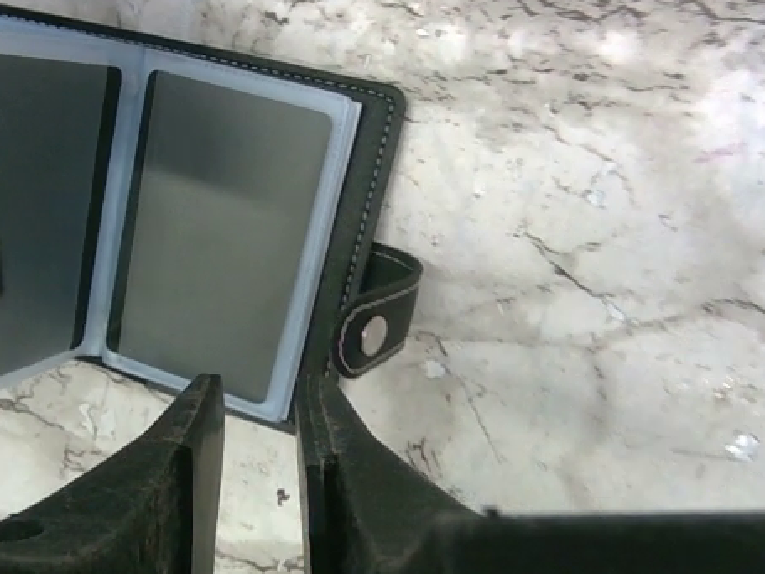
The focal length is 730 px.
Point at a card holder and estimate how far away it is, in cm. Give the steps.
Location: (168, 166)
Edge pixels: (148, 381), (158, 39)
Apparent size = sqrt((158 - 148)^2 + (381 - 39)^2) = 342 px
Actual size: about 10.0 cm
Depth = focal length * actual size / apparent size = 730 * 10.0 / 342 = 21.3 cm
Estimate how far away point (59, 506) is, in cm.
8.2
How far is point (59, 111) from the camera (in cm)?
18.1
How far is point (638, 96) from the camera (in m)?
0.177
